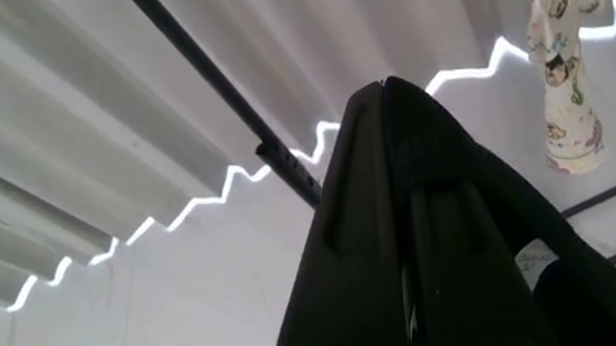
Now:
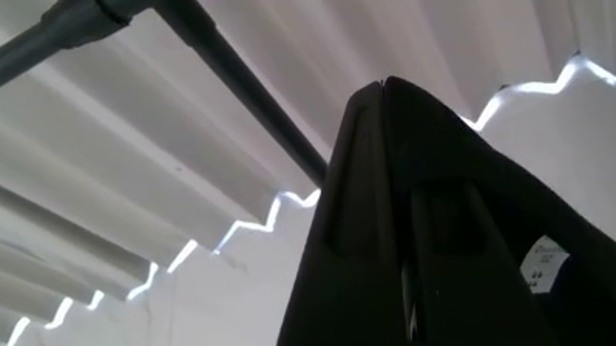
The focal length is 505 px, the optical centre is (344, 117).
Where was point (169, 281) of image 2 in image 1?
[129, 253]
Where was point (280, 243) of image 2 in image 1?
[235, 214]
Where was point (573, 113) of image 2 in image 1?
[505, 96]
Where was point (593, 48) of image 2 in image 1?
[516, 36]
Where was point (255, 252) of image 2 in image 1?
[210, 225]
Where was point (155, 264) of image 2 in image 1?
[115, 238]
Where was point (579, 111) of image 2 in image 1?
[510, 95]
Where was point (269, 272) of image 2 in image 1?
[222, 242]
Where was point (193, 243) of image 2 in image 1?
[150, 219]
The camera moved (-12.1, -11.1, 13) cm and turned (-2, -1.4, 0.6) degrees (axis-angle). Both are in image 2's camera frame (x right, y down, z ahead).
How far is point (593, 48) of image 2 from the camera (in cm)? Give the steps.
Match in image 1: (516, 36)
Lens distortion: small
Without the rotation = (516, 36) rotated by (2, 1.4, -0.6) degrees = (530, 15)
Shift in x = 530 − 593 = -63 px
Pixels from centre = 530 − 344 = 186 px
Depth = (focal length × move right − pixels from centre × move ahead) ÷ shift = (505 × (-12.1) − 186 × 13) ÷ (-63) = (-6110.5 − 2418) ÷ (-63) = -8528.5 ÷ (-63) = 135.4 cm
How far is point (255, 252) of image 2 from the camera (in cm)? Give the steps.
Match in image 1: (210, 225)
Lens distortion: small
Without the rotation = (210, 225) rotated by (2, 1.4, -0.6) degrees = (225, 207)
Shift in y = 207 − 252 = -45 px
Pixels from centre = 207 − 117 = 90 px
Depth = (focal length × move down − pixels from centre × move ahead) ÷ shift = (505 × (-11.1) − 90 × 13) ÷ (-45) = (-5605.5 − 1170) ÷ (-45) = -6775.5 ÷ (-45) = 150.6 cm
